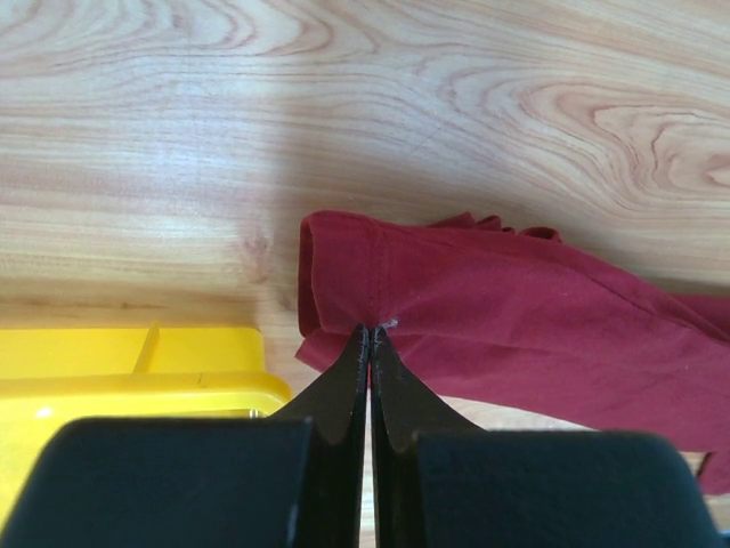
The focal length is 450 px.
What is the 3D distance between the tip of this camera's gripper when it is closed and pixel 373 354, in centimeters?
3.2

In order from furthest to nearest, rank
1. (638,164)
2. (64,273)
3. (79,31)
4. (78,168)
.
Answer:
(638,164) → (64,273) → (78,168) → (79,31)

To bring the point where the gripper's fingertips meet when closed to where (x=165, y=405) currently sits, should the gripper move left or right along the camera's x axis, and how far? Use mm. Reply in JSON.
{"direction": "left", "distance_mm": 78}

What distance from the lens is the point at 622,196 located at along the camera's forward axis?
0.764ft

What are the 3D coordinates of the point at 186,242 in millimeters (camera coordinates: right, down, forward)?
(-85, -16, 203)

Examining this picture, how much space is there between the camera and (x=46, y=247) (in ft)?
0.630

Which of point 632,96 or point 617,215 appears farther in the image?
point 617,215

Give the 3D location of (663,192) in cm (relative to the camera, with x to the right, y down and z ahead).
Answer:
(15.6, -4.6, 23.6)

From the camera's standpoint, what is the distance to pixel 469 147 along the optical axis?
0.670ft

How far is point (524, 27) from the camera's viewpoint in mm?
182

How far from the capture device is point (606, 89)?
7.94 inches

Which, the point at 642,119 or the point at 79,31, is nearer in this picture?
the point at 79,31

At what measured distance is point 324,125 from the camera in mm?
187

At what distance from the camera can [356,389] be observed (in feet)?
0.302

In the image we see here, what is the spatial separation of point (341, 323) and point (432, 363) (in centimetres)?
9.6

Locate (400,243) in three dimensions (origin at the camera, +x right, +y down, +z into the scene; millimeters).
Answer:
(11, -13, 178)

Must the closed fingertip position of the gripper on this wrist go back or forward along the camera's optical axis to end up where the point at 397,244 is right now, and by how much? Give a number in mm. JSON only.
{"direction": "forward", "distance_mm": 29}

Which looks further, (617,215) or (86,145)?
(617,215)

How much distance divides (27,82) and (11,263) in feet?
0.259

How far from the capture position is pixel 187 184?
189 millimetres

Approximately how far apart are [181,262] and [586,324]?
19.7cm

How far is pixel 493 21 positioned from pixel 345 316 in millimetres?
133

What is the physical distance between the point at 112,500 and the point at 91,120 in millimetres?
184

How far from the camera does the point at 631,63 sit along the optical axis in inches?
7.77

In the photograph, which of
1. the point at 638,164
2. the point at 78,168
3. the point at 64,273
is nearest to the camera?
the point at 78,168

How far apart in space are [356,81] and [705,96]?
17.0cm

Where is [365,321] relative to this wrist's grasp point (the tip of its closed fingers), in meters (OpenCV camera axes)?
(-0.001, -0.006, 0.000)
